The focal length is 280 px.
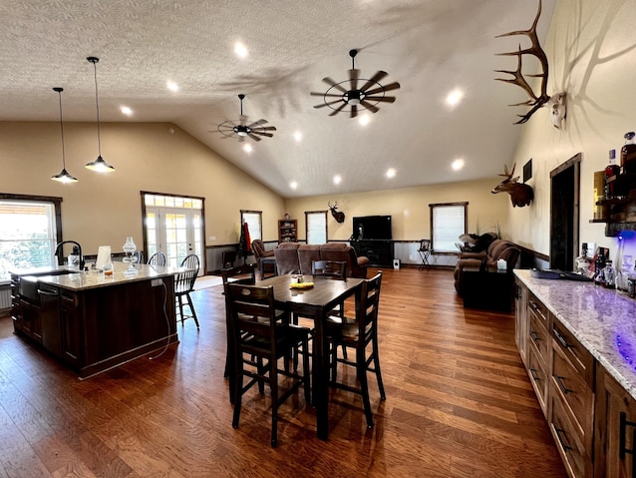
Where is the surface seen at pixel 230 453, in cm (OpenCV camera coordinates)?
(-54, 134, 177)

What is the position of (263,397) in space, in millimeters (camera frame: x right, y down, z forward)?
(-454, 1325, 2379)

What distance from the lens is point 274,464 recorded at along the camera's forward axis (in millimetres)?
1688

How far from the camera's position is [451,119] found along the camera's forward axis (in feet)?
19.6

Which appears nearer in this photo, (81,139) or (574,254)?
(574,254)

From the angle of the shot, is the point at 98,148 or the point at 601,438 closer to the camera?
the point at 601,438

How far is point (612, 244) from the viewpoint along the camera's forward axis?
2.22 m

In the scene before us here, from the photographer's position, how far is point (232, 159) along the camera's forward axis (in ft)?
28.8

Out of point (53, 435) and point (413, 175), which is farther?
point (413, 175)

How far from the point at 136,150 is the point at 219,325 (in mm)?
4858

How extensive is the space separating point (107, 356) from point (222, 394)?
1.41 m

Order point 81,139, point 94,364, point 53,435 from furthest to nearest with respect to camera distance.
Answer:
point 81,139, point 94,364, point 53,435

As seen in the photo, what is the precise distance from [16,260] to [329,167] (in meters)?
7.08

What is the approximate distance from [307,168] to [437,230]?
4.51 meters

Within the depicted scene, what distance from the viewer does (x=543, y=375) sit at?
1.92 meters

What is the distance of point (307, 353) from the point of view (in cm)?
224

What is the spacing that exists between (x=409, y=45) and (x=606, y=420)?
15.7 ft

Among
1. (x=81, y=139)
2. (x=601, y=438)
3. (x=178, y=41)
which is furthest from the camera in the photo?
(x=81, y=139)

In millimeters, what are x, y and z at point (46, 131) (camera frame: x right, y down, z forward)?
(-4909, -1947, 5148)

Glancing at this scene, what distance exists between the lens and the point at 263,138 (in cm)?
745

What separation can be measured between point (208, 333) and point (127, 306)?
1.13 metres

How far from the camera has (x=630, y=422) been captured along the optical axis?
920 millimetres

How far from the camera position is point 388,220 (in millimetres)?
9547
